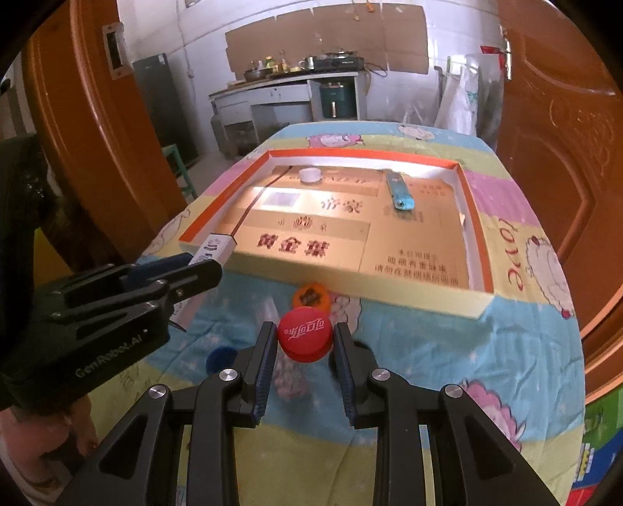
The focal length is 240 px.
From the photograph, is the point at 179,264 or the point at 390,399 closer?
the point at 390,399

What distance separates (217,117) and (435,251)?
2.262 metres

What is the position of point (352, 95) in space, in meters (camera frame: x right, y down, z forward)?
(0.319, -1.199, 1.352)

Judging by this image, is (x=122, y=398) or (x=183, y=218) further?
(x=183, y=218)

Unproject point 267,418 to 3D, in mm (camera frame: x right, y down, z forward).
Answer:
(-27, 102, 138)

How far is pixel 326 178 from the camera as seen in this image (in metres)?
0.324

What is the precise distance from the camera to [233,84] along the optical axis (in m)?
1.506

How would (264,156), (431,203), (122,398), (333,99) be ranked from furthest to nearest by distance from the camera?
(333,99) → (264,156) → (431,203) → (122,398)

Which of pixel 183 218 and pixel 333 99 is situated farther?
pixel 333 99

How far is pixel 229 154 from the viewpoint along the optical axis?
2048 millimetres

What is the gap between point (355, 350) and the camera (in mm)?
97

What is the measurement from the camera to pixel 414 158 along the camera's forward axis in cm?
28.9

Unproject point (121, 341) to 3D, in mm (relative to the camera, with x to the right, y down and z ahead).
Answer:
(-70, 28, 67)

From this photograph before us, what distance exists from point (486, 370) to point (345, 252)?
0.162 meters

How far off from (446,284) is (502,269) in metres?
0.076

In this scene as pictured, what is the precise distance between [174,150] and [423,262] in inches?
64.65

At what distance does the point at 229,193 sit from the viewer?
0.300 m

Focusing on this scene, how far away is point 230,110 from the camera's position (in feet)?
5.240

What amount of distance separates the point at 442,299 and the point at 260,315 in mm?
138

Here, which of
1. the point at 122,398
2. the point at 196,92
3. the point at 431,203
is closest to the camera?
the point at 122,398

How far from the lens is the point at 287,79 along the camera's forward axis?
126.0cm

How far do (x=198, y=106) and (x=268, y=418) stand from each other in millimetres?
3013

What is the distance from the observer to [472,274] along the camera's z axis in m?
0.183
